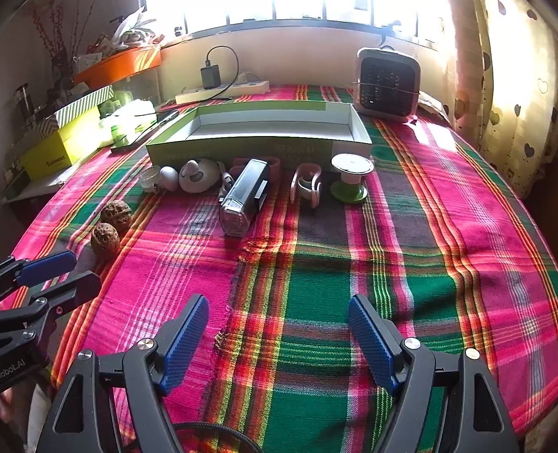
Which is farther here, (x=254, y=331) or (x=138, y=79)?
(x=138, y=79)

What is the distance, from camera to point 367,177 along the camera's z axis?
0.708 ft

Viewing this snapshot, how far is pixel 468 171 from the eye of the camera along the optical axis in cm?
23.6

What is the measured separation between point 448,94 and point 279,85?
0.482 metres

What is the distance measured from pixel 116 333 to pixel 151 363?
8.0cm

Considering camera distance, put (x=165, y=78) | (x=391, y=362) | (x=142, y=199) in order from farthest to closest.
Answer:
(x=165, y=78)
(x=142, y=199)
(x=391, y=362)

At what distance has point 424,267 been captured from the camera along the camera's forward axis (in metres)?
0.136

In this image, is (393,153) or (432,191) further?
(393,153)

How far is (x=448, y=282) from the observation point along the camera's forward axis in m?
0.122

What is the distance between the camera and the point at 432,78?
46.9cm

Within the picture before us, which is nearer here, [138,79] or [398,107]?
[398,107]

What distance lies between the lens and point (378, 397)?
0.082 meters

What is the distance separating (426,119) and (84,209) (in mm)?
639

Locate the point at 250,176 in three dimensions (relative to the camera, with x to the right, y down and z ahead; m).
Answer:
(-0.022, -0.039, 0.175)

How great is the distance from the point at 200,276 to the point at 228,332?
1.74 inches

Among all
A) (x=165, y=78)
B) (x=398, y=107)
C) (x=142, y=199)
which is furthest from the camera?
(x=165, y=78)

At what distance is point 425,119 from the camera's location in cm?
39.6

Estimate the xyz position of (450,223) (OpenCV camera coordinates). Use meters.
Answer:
(0.154, -0.005, 0.165)

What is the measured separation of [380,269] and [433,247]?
0.056 metres

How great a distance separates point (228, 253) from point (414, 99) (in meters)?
0.384

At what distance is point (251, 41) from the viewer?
1.658 ft

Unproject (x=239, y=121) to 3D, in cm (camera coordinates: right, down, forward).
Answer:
(-6.2, -16.7, 33.3)

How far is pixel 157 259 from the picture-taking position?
0.150 meters
